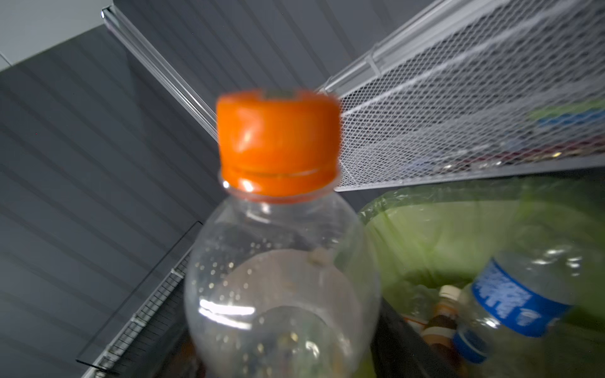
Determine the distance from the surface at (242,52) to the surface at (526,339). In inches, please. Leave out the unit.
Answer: 21.2
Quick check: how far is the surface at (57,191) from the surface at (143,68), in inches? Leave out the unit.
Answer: 14.2
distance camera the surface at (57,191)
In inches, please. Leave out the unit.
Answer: 18.9
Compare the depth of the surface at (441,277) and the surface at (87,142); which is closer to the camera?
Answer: surface at (441,277)
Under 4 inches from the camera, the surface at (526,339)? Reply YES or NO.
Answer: NO
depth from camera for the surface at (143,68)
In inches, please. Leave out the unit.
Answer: 23.5
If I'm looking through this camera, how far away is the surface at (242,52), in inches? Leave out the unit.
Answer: 16.5
